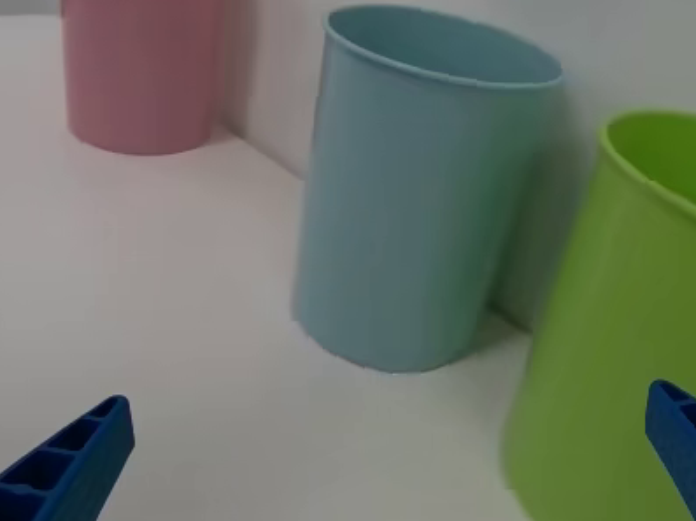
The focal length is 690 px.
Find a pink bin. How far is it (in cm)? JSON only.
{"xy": [142, 7], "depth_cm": 62.6}
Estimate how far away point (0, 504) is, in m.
0.11
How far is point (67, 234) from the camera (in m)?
0.57
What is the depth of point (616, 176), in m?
0.33
